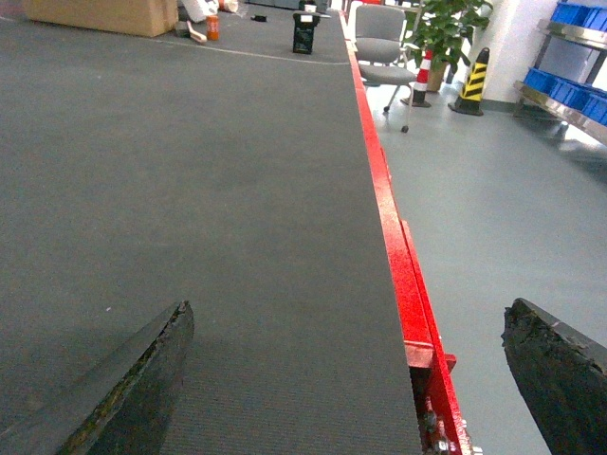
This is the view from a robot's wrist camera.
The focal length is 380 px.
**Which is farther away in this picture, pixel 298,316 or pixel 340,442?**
pixel 298,316

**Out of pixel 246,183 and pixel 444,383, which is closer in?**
pixel 444,383

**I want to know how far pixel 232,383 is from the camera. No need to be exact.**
31 cm

